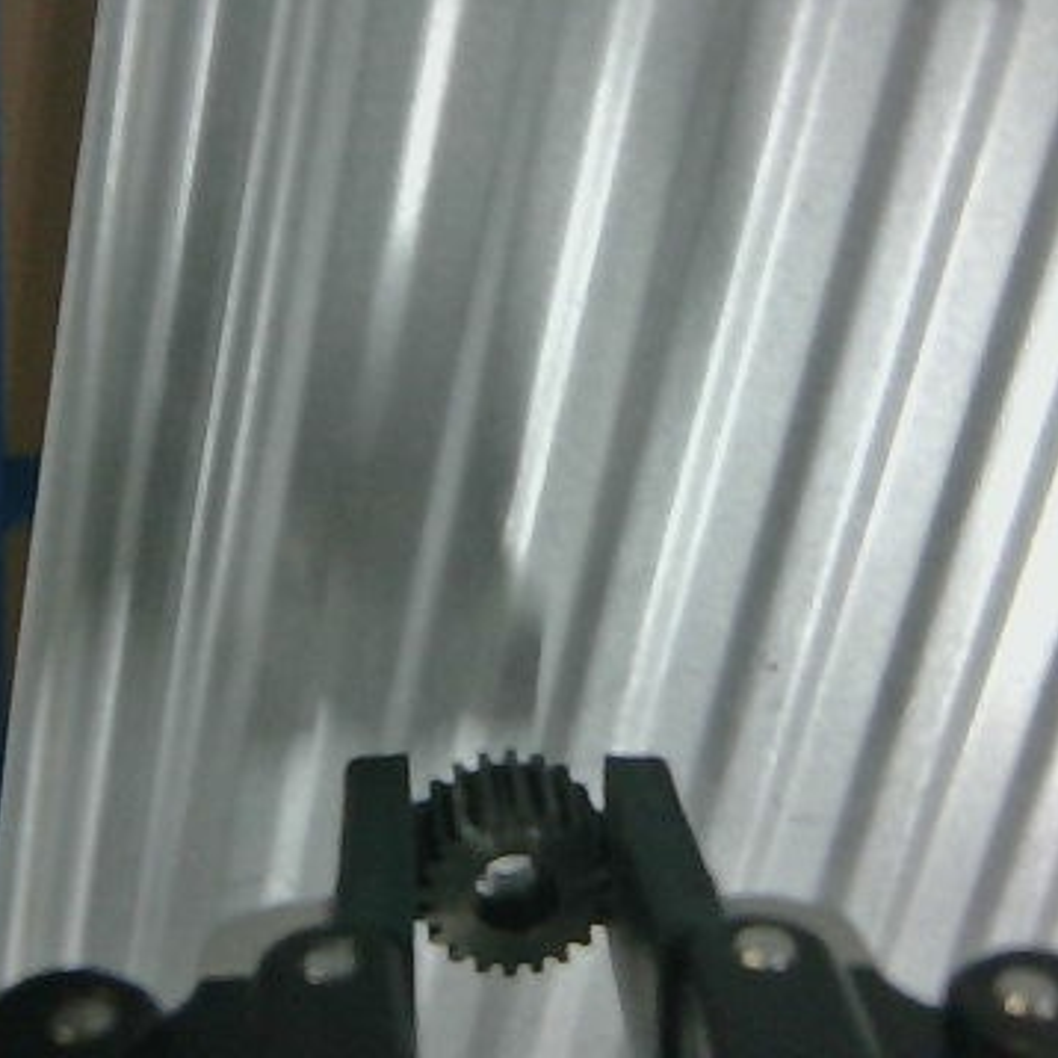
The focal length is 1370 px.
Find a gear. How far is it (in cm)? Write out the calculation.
Pixel: (512, 882)
Edges: (424, 867), (604, 858)
Size in the image = √((604 − 424)² + (867 − 858)²) = 180 px
Actual size ≈ 1.8 cm
Depth = focal length × actual size / size in the image = 1370 × 1.8 / 180 = 13.7 cm
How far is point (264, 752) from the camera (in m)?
0.171
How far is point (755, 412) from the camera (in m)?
0.160
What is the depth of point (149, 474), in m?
0.160
